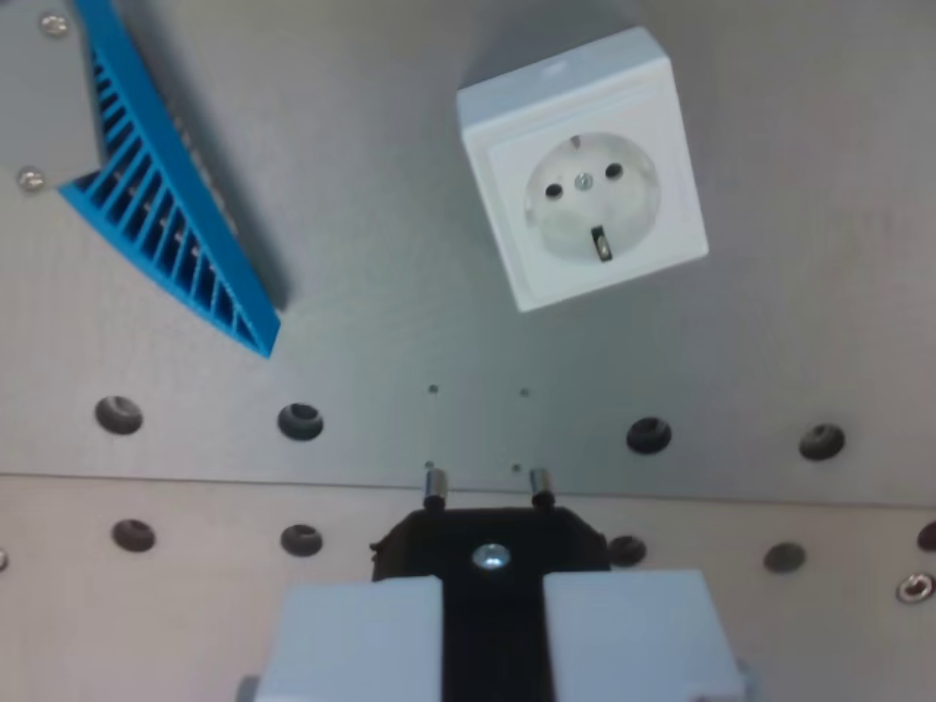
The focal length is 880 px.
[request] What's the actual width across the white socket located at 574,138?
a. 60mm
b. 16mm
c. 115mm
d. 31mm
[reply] a. 60mm
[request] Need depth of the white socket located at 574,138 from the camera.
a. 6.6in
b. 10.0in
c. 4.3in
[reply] b. 10.0in
